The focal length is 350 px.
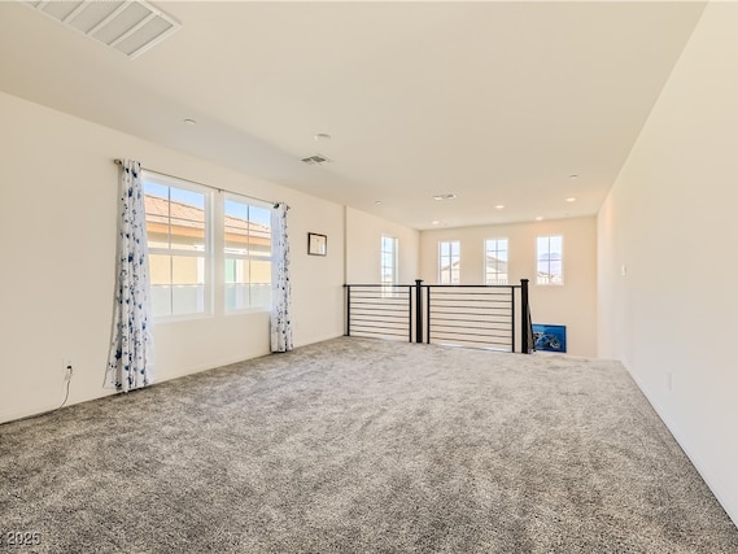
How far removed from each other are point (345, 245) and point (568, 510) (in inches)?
211

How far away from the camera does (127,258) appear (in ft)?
10.7

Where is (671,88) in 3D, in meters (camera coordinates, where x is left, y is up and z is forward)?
(-1.98, 1.23, 2.18)

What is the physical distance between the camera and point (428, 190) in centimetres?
524

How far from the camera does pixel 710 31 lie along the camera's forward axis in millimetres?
1636

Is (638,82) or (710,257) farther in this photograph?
(638,82)

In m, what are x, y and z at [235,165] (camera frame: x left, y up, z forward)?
(1.59, 1.34, 4.22)

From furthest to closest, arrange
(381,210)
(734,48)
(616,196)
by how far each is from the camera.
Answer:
(381,210) → (616,196) → (734,48)

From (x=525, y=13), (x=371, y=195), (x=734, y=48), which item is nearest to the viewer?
(x=734, y=48)

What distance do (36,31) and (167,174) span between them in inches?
69.2

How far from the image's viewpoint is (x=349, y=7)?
1726mm

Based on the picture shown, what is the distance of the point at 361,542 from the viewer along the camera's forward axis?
140 cm

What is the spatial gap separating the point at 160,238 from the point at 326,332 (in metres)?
3.02

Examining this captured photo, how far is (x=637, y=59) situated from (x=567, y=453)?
244 cm

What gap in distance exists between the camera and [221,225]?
168 inches

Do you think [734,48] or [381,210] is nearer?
[734,48]

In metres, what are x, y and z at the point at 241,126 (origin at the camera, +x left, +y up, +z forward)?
(1.12, 1.33, 3.12)

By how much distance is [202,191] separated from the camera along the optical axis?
4.10 metres

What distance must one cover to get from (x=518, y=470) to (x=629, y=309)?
2622 mm

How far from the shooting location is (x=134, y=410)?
289 cm

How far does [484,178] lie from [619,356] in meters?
2.87

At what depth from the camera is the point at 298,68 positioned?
7.33ft

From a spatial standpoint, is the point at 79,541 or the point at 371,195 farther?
the point at 371,195
